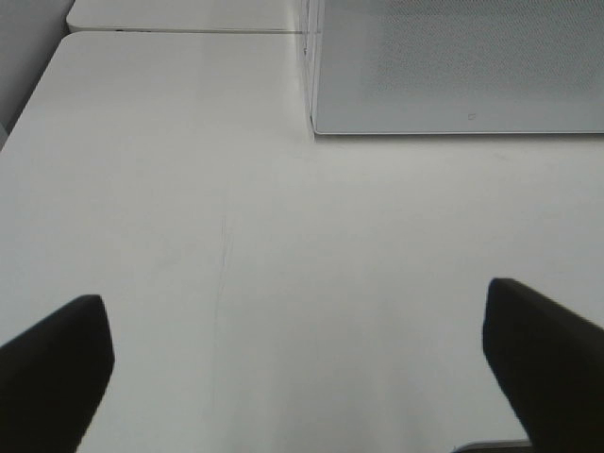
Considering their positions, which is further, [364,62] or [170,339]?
[364,62]

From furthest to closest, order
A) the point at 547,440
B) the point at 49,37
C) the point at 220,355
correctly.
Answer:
the point at 49,37
the point at 220,355
the point at 547,440

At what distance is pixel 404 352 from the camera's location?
371 millimetres

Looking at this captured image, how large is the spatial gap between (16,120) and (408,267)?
0.494 meters

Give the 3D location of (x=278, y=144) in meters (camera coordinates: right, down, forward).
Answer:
(-0.024, -0.069, 0.528)

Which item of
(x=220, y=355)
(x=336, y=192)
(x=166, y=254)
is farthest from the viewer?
(x=336, y=192)

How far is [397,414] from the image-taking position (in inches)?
13.37

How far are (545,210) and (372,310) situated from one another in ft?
0.713

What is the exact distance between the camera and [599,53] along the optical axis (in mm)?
459

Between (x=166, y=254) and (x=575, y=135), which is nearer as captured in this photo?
(x=166, y=254)

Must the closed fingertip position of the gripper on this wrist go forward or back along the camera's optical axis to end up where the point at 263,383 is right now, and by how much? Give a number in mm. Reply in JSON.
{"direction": "forward", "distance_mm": 231}

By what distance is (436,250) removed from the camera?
0.436m

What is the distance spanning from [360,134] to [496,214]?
6.77 inches

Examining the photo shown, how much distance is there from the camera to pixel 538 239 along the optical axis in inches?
17.62

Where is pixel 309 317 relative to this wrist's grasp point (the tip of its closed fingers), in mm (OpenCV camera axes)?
(7, 61, 267)

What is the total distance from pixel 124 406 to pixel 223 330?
8.7cm

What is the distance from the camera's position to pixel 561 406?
0.092 metres

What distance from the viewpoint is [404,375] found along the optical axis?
35.9 cm

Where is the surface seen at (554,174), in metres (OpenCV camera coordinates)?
(0.273, -0.034, 0.505)

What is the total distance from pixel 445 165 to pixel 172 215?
29.4 centimetres

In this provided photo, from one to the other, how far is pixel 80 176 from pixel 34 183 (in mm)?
45

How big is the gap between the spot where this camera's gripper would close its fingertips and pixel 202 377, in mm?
263

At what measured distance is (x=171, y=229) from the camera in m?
0.445

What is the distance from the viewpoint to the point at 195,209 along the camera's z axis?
1.519 ft

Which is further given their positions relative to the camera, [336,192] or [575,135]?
[575,135]

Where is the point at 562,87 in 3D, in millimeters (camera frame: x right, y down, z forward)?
(272, -123, 489)

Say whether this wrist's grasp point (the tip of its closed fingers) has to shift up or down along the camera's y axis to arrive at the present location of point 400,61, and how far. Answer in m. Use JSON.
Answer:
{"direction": "up", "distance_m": 0.173}
